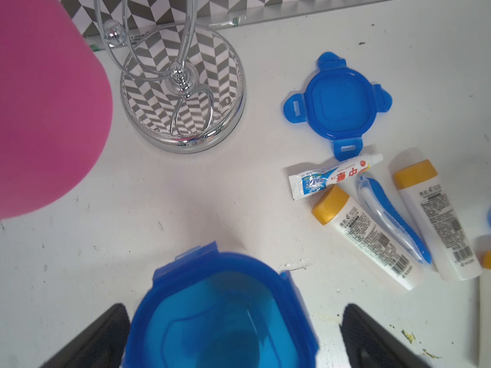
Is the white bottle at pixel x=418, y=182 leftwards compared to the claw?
No

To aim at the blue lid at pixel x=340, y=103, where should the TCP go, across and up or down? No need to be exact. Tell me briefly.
Roughly 13 cm right and 5 cm up.

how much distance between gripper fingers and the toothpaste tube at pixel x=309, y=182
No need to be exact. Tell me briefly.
About 18 cm.

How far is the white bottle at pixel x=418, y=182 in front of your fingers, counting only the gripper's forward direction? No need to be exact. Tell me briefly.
About 15 cm along the axis.

